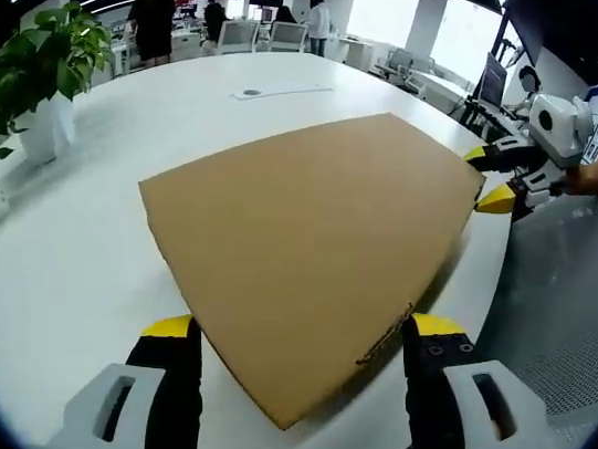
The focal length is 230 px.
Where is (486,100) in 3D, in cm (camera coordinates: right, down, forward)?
(81.7, -53.2, 65.9)

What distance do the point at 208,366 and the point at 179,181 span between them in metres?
0.13

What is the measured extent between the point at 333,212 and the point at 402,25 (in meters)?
5.68

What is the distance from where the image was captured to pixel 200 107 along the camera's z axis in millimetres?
403

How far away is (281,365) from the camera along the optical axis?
7.6 centimetres

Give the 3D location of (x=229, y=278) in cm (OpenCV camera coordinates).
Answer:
(-3.0, 2.3, 9.7)

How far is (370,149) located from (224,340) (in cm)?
17.8

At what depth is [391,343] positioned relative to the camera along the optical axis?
0.576ft

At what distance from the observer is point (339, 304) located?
9.7cm

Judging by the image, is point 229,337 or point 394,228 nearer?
point 229,337

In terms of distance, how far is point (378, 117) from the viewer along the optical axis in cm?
24.0

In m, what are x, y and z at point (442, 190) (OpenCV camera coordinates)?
(0.121, -0.027, 0.170)

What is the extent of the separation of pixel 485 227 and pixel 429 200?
10.05 inches

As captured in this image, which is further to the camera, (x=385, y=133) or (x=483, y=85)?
(x=483, y=85)

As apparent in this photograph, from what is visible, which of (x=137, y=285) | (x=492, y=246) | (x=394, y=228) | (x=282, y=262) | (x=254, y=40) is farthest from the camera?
(x=254, y=40)

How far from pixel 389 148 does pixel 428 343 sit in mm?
171

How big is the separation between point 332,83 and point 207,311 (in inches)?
29.20

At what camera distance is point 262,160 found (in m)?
0.15

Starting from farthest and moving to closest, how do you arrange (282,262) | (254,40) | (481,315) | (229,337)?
(254,40) → (481,315) → (282,262) → (229,337)

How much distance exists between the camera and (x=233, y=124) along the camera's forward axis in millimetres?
370

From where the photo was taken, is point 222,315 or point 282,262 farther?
point 282,262

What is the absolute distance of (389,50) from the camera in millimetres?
3703

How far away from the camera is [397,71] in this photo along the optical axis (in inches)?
136.56
